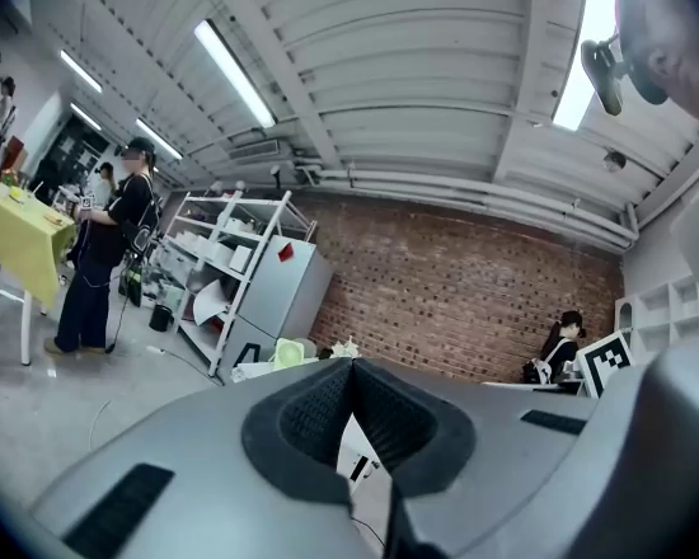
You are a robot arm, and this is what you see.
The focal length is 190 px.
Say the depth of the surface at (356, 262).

2.12 m

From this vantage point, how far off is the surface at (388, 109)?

1.41 m

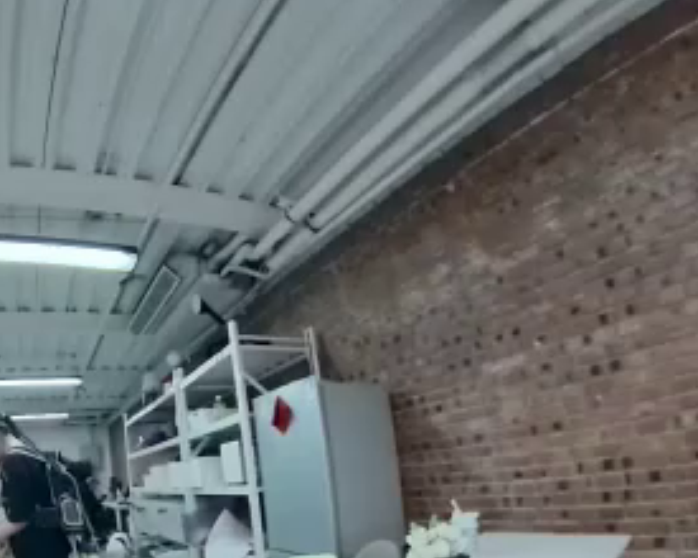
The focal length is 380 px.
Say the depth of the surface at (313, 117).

2.29 m

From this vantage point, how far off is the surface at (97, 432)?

4.50 m

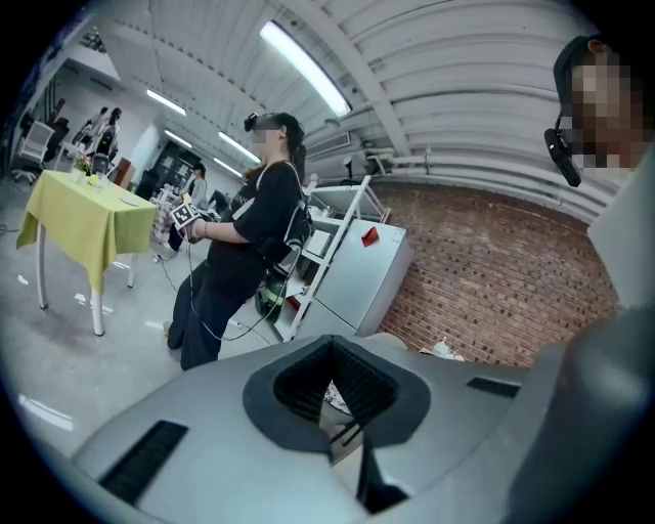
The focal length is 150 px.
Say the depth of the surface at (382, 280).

1.10 m

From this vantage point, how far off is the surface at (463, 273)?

1.22 m

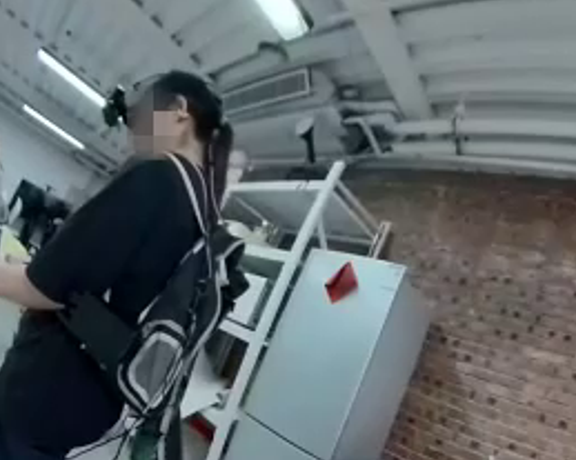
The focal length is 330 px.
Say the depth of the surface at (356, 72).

2.37 m

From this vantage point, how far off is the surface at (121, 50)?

3.37 m

